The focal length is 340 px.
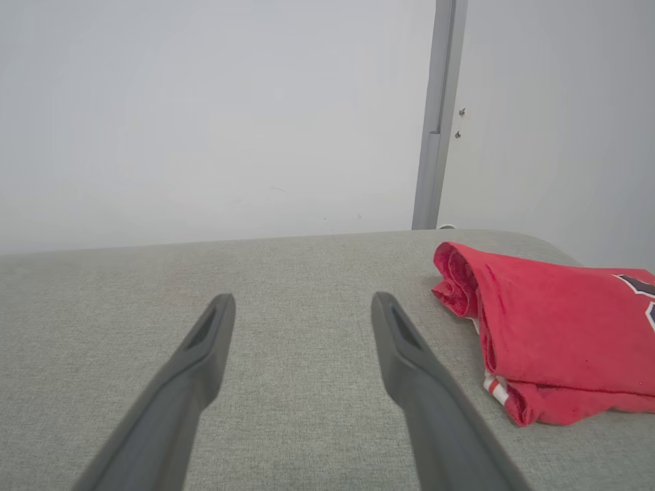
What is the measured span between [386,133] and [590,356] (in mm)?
446

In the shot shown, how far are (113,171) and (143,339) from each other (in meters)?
0.42

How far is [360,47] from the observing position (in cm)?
53.0

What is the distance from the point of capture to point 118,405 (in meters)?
0.23

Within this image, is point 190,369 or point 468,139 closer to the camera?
point 190,369

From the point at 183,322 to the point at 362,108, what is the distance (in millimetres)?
447

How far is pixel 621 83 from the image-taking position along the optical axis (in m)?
0.68

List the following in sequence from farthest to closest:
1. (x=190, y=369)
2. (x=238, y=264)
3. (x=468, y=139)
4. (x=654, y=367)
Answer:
1. (x=468, y=139)
2. (x=238, y=264)
3. (x=654, y=367)
4. (x=190, y=369)

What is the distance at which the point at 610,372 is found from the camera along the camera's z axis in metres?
0.24

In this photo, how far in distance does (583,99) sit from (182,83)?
2.456 feet

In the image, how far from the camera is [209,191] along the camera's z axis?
1.976 feet

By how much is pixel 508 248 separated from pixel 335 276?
9.37 inches

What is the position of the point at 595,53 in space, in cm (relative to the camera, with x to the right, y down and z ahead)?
(49.8, -35.8, 65.0)

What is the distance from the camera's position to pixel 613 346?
10.17 inches

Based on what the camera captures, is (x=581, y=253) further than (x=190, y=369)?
Yes

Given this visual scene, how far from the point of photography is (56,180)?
1.832 ft

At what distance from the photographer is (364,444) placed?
0.21 meters

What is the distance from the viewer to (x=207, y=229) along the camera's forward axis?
0.64m

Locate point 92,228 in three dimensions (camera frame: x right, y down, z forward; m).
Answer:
(-0.452, -0.033, 0.604)

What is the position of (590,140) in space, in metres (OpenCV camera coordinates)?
(0.537, -0.216, 0.723)

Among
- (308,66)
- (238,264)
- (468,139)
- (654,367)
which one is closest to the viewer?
(654,367)

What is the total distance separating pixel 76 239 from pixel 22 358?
42.9 centimetres

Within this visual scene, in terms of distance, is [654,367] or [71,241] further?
[71,241]
